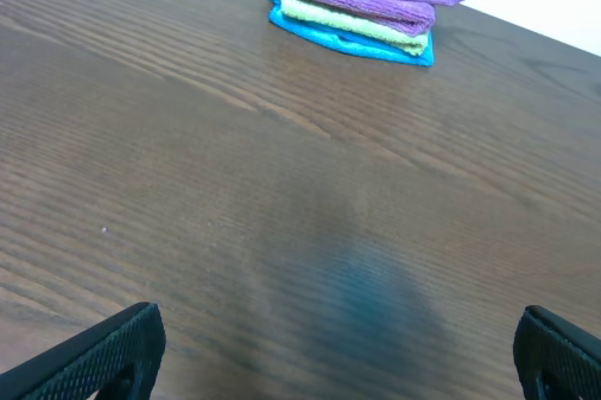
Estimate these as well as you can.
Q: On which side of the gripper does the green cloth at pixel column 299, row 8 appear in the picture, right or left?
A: left
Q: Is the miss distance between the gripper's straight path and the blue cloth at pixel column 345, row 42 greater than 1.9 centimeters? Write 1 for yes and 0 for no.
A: 1
